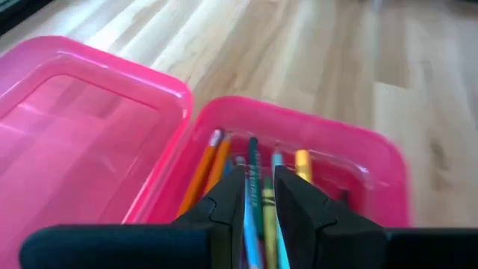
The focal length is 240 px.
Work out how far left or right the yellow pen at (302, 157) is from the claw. Just about 1.4 inches right.
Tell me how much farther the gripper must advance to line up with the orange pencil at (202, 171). Around 2.2 inches to go.
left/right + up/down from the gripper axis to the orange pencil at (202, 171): You'd move 1.5 inches left and 1.0 inches down.
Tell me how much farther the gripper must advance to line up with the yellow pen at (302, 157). Still 2.6 inches.
